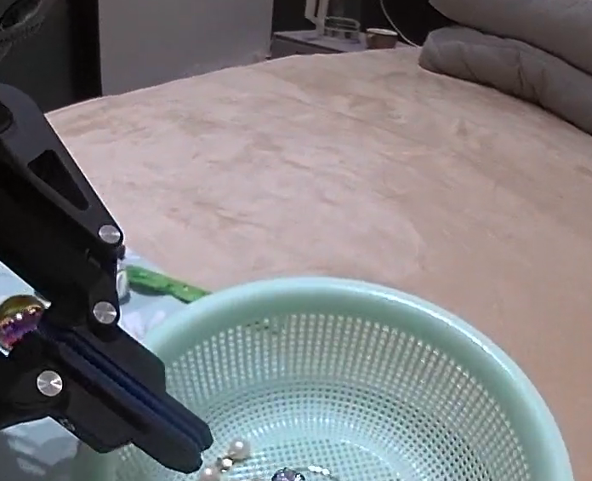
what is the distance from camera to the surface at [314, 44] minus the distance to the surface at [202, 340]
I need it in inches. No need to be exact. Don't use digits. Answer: fifty-five inches
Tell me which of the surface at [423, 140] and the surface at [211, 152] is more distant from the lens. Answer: the surface at [423, 140]
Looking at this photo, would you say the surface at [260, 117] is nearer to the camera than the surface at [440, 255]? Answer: no
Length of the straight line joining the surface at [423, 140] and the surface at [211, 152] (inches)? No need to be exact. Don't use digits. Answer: twelve inches
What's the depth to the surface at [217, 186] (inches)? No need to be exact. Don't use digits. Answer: twenty-one inches
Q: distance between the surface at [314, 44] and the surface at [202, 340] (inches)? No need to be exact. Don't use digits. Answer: sixty-two inches
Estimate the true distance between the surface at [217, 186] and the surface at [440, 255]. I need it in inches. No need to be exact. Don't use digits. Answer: nine inches
